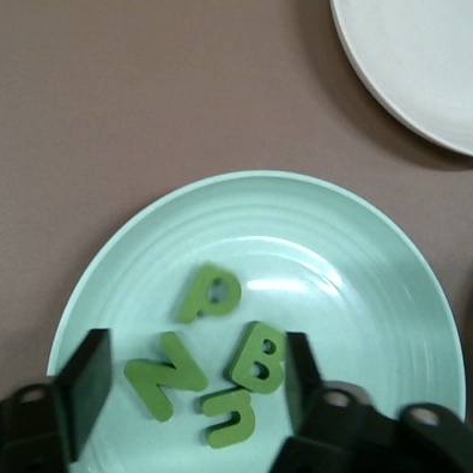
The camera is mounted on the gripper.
For this image, determine the depth of the green plate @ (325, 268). I need it in cm.
24.4 cm

What's the planar correction from the current tool axis to the green plate (cm)?
right 6.2 cm, then up 1.4 cm

